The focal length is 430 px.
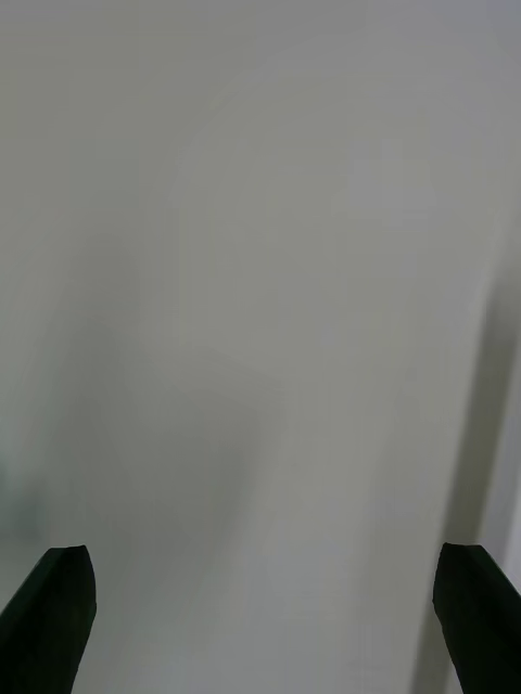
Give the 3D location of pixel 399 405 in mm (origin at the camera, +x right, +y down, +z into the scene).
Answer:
(82, 32, 241)

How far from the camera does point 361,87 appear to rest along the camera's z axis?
0.757ft

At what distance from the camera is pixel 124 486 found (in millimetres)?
253

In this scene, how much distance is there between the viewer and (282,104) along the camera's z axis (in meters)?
0.234

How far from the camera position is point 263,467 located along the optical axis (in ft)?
0.811

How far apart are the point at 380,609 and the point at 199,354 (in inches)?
7.26

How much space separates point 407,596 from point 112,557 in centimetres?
17.7

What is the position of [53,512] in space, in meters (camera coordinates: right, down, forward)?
(-0.122, 0.100, 0.257)

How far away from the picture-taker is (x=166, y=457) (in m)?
0.250

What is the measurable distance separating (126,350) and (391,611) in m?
0.218

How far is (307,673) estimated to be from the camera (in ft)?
0.832

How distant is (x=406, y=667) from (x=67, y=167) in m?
0.354

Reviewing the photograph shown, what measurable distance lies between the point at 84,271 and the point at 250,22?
0.166 m

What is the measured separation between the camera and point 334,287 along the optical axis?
0.239 meters

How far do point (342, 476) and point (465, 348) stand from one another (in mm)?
100

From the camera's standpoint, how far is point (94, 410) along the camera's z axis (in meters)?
0.251

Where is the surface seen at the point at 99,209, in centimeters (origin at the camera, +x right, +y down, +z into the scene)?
(-8.9, -8.0, 24.3)

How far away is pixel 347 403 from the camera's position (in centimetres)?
24.2
